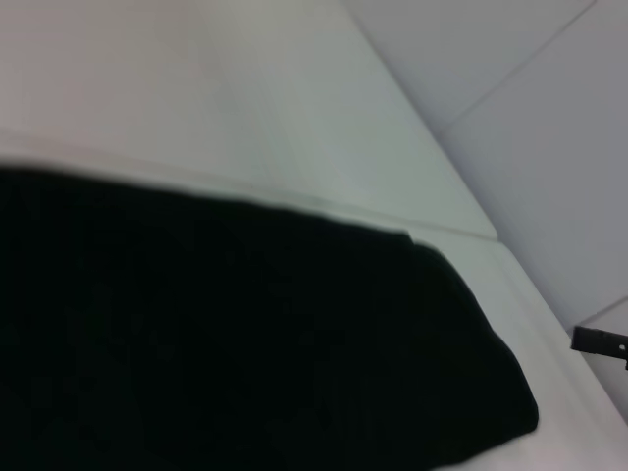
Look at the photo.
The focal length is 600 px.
camera to the spot at <405, 117> longer than camera to the black shirt at <227, 335>? True or false?

true

Give the depth of the spot at <38, 43> relative to the camera. Report lengths in cm.

approx. 39.7 cm

Need to know the nearer one: the spot at <73, 450> or the spot at <432, 342>.

the spot at <73, 450>

Tell me if the spot at <453, 130> is beyond 40 cm from the camera. True or false?

true

